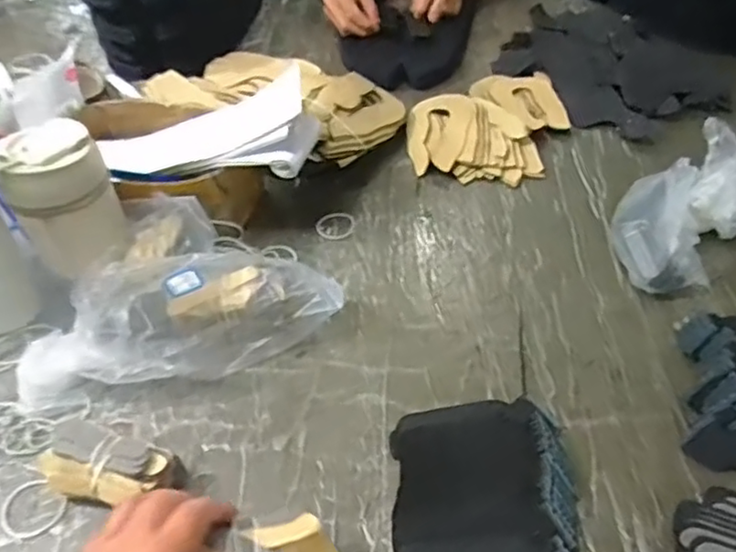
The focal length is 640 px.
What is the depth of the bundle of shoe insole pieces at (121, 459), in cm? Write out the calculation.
Edge pixels: (50, 440), (183, 487)
Physical size: about 10.4 cm
Apparent size = sqrt((183 - 50)^2 + (487 - 440)^2) = 141 px
Distance = focal length * physical size / apparent size = 640 * 10.4 / 141 = 47.2 cm
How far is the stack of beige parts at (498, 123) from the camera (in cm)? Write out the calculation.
Edge pixels: (406, 127), (571, 127)
Physical size: about 21.3 cm
Apparent size = 571 - 406 = 165 px
Distance = focal length * physical size / apparent size = 640 * 21.3 / 165 = 82.6 cm
